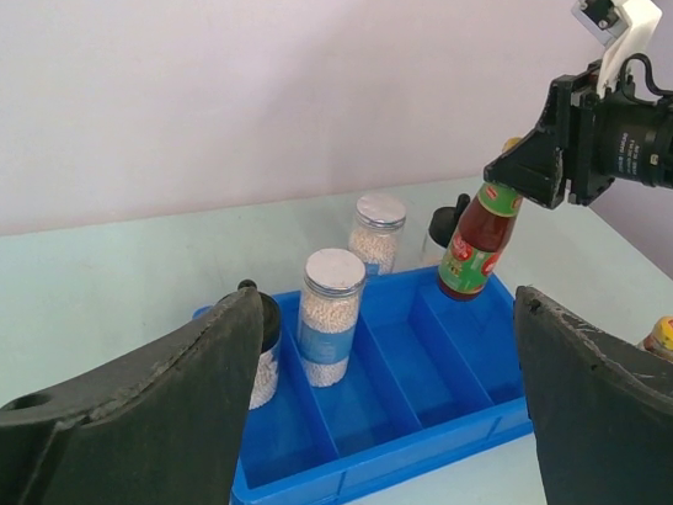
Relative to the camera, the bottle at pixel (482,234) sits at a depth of 0.50 m.
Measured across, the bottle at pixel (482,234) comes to 0.05 m.
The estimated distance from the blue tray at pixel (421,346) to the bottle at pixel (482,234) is 0.20 m.
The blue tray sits 0.64 m from the camera.
